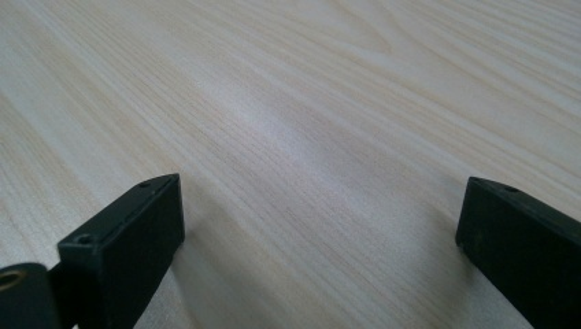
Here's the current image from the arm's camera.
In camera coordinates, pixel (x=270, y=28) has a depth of 14.6 centimetres.
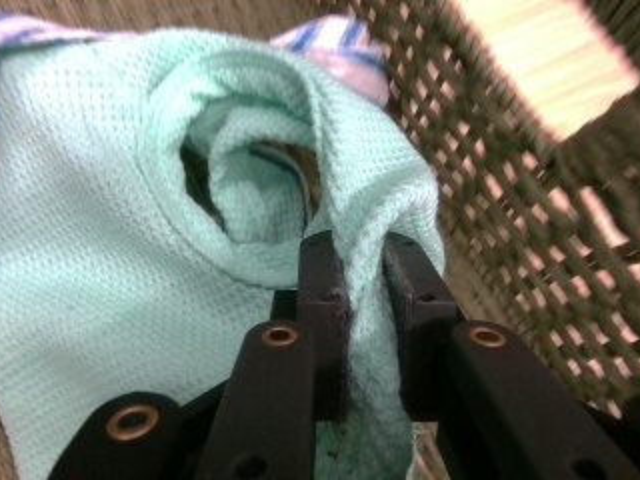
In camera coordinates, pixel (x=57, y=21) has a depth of 18.5 centimetres.
